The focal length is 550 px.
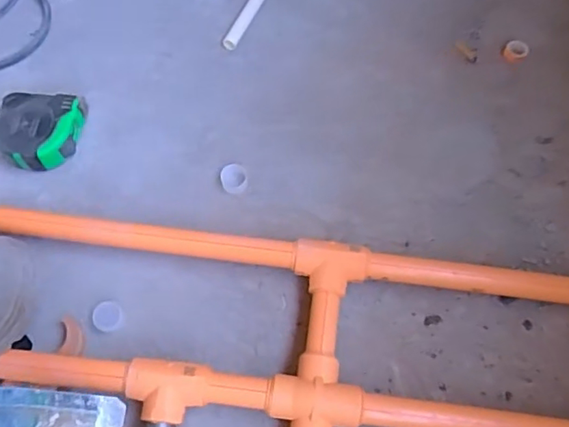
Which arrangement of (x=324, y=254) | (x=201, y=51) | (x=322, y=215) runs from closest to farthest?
(x=324, y=254), (x=322, y=215), (x=201, y=51)

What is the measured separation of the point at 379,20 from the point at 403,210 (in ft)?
0.828

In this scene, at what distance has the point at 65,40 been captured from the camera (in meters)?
0.653

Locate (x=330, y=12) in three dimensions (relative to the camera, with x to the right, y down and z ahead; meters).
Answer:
(0.056, -0.246, 0.672)

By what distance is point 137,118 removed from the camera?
0.618 metres

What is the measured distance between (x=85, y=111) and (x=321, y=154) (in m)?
0.261

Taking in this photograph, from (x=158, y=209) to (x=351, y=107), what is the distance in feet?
0.792

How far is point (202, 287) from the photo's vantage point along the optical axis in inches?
21.17

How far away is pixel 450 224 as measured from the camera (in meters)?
0.562

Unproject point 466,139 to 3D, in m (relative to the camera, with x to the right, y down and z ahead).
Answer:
(0.198, -0.080, 0.597)

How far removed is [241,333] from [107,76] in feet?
1.106

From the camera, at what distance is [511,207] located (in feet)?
1.867

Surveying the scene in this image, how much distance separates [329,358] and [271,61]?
1.166 feet

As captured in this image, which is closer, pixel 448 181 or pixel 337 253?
pixel 337 253

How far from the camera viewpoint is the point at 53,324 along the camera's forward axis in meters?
0.512

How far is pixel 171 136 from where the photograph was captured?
608 mm

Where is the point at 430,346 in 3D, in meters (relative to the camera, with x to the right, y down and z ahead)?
(0.137, 0.125, 0.515)

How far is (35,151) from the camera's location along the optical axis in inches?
21.99

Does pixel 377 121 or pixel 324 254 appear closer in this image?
pixel 324 254

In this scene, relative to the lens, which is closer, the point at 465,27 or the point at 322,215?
the point at 322,215

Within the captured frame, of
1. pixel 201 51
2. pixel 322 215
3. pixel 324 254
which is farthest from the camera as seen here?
pixel 201 51

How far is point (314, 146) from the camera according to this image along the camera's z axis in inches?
23.57

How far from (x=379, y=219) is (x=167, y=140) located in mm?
246
